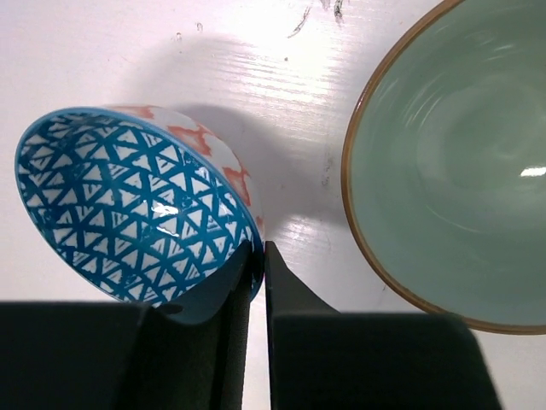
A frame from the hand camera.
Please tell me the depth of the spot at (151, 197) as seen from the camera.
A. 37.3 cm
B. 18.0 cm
B. 18.0 cm
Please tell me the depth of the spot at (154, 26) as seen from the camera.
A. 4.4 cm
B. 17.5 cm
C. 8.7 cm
B. 17.5 cm
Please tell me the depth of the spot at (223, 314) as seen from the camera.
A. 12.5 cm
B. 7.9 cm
B. 7.9 cm
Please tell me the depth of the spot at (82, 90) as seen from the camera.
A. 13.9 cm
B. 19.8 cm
B. 19.8 cm
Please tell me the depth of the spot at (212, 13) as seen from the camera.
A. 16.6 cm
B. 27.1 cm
A. 16.6 cm
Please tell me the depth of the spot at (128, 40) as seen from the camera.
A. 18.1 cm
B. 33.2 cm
A. 18.1 cm
